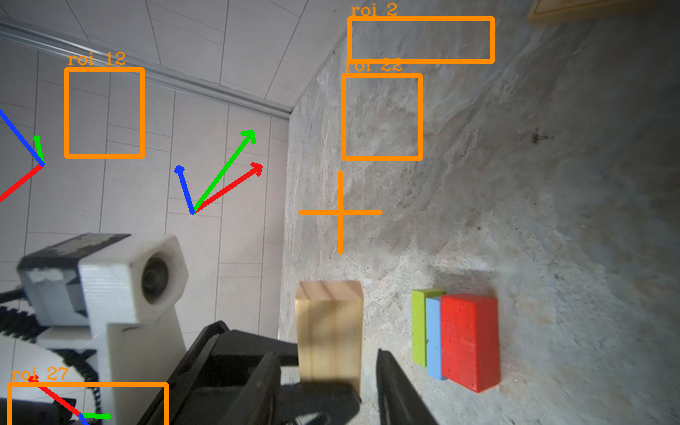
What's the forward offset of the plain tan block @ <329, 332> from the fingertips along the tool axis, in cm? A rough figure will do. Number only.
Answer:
1
